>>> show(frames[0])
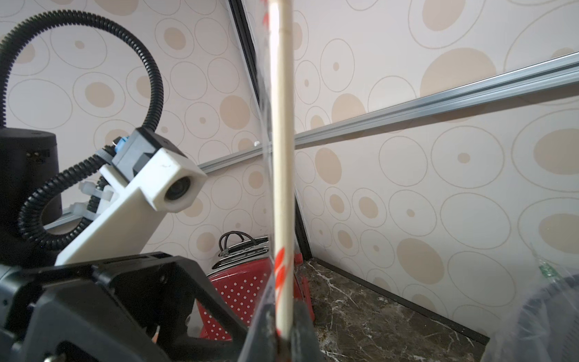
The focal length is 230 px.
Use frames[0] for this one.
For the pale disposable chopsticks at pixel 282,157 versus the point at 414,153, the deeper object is the point at 414,153.
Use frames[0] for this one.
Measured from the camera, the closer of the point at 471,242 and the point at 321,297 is the point at 471,242.
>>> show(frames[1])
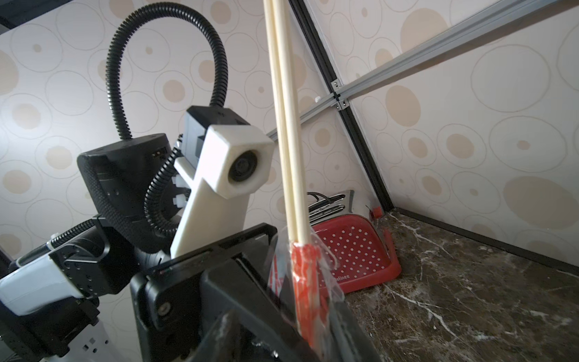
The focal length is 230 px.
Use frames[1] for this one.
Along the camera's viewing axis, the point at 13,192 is 576 mm out.
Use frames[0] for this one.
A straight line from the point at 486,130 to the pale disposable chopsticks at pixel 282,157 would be 432 mm long.
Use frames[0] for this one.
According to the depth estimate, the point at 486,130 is 367 mm from the camera.
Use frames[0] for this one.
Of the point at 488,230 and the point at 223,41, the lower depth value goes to the point at 488,230.
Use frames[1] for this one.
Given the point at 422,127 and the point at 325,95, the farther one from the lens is the point at 325,95.
